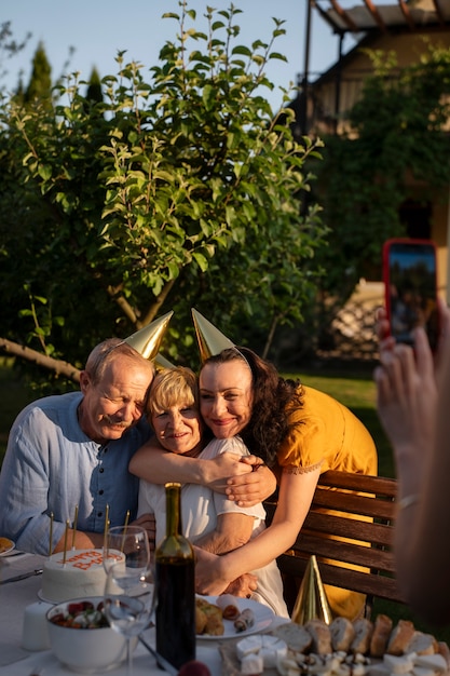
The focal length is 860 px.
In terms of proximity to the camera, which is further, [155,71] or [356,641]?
[155,71]

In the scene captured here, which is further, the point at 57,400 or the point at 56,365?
the point at 56,365

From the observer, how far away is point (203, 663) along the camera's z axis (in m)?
1.83

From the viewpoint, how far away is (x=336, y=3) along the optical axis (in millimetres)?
13156

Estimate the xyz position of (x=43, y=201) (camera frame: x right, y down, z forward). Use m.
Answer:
(-0.92, -0.69, 4.37)

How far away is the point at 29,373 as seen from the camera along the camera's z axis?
4.79 metres

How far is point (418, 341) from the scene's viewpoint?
4.18ft

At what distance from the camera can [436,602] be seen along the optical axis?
4.00 ft

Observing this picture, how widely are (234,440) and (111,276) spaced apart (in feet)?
5.22

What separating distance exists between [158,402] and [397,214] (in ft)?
39.1

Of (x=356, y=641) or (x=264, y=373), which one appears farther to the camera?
(x=264, y=373)

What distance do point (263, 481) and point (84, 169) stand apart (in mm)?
1998

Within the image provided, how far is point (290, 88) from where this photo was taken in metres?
4.20

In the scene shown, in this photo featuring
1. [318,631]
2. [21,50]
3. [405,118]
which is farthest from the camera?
[405,118]

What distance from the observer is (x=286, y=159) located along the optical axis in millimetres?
4348

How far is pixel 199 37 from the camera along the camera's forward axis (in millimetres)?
3977

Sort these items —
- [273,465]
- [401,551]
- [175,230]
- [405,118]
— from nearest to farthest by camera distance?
[401,551]
[273,465]
[175,230]
[405,118]

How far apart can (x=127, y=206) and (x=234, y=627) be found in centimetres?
225

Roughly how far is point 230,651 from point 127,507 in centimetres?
129

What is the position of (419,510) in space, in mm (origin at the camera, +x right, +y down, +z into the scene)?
(274, 243, 1216)

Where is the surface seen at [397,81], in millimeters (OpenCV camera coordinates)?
(2903, -4310, 14469)

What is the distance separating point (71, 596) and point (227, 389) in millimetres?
964

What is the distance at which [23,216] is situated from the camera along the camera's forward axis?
462cm
